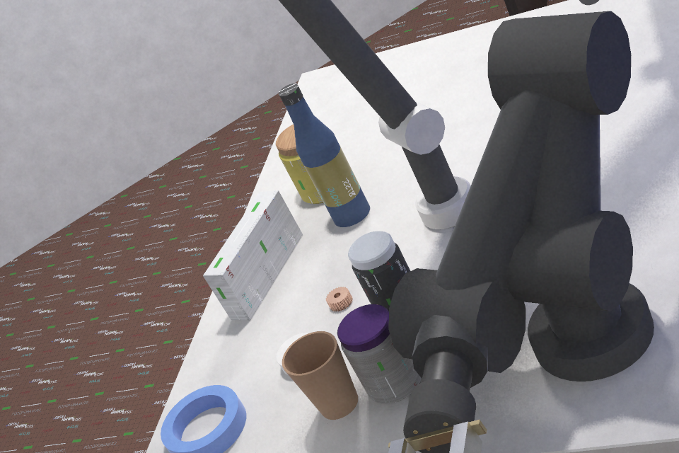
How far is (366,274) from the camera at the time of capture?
1.286 m

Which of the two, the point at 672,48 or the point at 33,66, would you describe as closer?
the point at 672,48

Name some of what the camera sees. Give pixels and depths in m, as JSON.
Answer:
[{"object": "cup", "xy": [325, 380], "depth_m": 1.253}]

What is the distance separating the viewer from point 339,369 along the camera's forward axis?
1.263 metres

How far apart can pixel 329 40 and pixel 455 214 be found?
31.9 centimetres

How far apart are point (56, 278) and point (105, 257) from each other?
0.185m

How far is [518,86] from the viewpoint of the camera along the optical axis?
1.117 metres

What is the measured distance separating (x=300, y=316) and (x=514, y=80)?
519mm

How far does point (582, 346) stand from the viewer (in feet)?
3.869

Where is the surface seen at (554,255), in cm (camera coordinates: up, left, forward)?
(-3.0, -22.2, 111.3)

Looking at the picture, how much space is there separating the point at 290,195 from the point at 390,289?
0.490 meters

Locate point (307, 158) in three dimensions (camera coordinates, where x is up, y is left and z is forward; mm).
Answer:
(97, 46, 1544)

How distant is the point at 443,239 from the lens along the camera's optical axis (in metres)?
1.491

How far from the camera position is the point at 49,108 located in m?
3.705

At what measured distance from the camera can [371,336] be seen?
1.223 m

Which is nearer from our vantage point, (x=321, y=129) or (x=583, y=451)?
(x=583, y=451)

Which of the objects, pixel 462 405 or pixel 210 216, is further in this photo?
pixel 210 216

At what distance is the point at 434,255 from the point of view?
1471 mm
